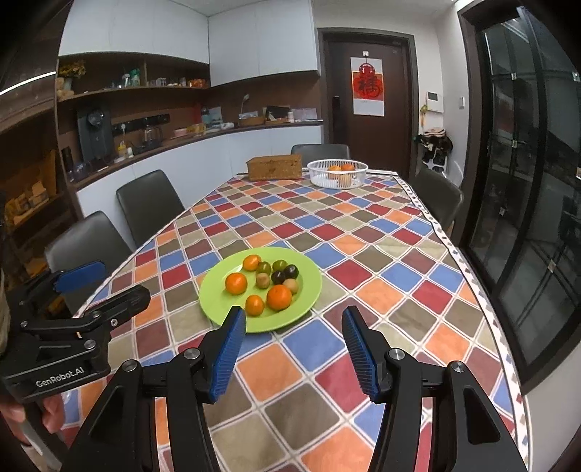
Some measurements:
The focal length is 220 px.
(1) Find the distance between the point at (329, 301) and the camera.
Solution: 36.6 cm
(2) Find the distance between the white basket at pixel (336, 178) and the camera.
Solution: 82.5 cm
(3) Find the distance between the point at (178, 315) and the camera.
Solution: 35.1 cm
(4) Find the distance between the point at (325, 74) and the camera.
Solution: 169.3 cm
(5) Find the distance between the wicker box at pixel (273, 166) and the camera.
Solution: 97.9 cm
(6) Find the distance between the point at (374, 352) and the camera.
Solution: 8.2 cm
